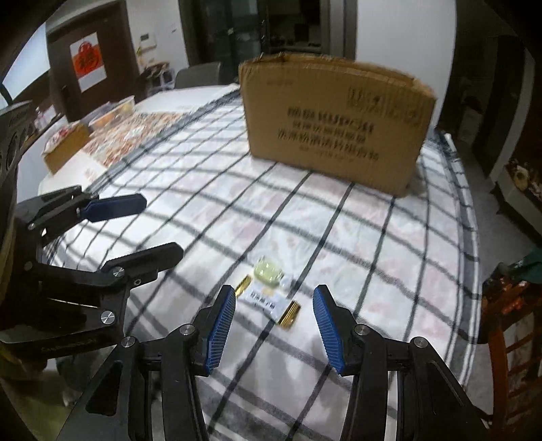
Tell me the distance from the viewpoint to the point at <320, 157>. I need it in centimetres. 26.1 centimetres
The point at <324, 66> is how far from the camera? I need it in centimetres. 25.9 centimetres
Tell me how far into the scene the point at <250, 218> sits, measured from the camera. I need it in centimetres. 24.2 centimetres
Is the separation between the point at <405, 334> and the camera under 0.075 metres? no
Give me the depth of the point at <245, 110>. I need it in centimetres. 24.8 centimetres
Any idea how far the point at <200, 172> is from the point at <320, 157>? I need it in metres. 0.186 metres
